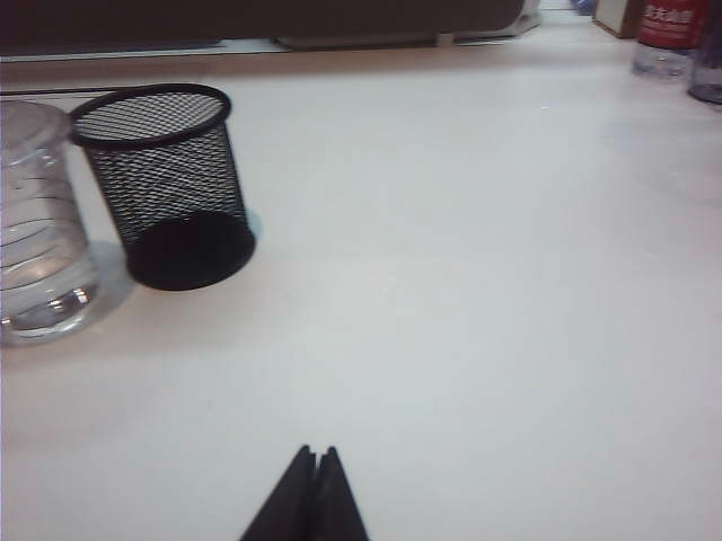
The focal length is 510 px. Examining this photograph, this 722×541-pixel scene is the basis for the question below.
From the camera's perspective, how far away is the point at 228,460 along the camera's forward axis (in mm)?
228

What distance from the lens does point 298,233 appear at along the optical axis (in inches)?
14.44

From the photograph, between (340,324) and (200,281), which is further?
(200,281)

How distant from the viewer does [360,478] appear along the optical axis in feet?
0.724

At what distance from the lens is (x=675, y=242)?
0.354 meters

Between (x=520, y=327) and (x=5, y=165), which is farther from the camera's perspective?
(x=520, y=327)

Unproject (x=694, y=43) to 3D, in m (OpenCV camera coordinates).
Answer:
(0.364, -0.251, 0.570)

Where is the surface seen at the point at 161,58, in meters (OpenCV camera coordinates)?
(-0.279, -0.287, 0.701)

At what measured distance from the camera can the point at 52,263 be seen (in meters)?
0.267

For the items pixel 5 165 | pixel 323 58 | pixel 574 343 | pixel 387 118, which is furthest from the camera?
pixel 323 58

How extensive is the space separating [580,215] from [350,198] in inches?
6.85

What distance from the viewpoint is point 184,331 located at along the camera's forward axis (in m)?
0.291

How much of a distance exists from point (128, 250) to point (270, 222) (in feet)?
0.326

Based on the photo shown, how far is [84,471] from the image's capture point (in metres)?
0.225

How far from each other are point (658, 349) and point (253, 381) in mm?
216

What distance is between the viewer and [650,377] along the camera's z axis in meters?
0.263

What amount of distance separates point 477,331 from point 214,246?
16.9 centimetres
